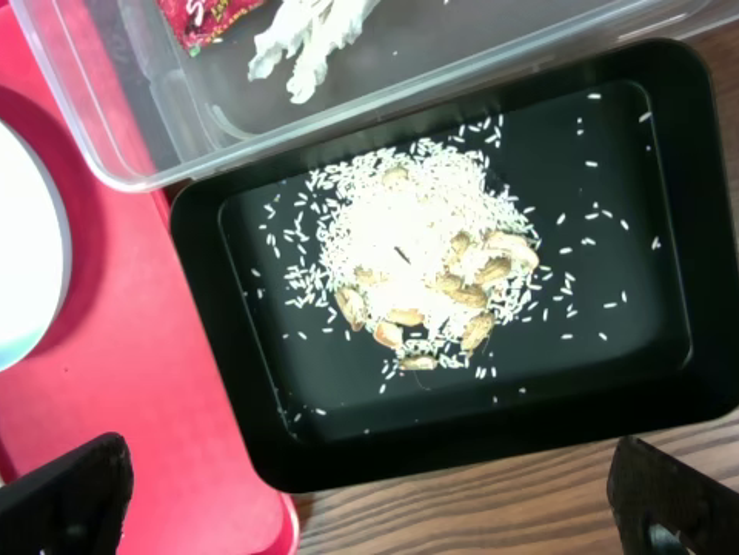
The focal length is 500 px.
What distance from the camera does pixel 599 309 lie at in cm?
27.9

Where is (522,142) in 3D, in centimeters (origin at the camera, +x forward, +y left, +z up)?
(26.6, -8.2, 7.2)

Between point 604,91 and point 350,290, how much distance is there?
0.172 meters

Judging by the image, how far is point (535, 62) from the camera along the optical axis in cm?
25.5

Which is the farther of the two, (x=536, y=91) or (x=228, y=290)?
(x=228, y=290)

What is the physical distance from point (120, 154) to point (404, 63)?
0.488 feet

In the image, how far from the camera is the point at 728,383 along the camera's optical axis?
0.254 metres

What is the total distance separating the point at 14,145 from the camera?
302 mm

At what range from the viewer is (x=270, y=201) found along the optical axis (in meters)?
0.293

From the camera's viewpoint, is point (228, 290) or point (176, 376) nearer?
point (228, 290)

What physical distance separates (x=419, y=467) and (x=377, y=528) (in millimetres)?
75

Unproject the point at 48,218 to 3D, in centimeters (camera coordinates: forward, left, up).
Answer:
(30.9, 20.0, 3.7)

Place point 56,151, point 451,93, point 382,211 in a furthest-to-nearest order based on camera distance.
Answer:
1. point 56,151
2. point 382,211
3. point 451,93

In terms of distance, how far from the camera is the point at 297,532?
32.4 centimetres

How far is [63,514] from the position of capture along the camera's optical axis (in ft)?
0.246

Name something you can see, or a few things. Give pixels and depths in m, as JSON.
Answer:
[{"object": "black tray", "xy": [652, 363], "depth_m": 0.282}]

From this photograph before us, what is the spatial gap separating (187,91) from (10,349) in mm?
207

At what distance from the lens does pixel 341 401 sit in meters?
0.313
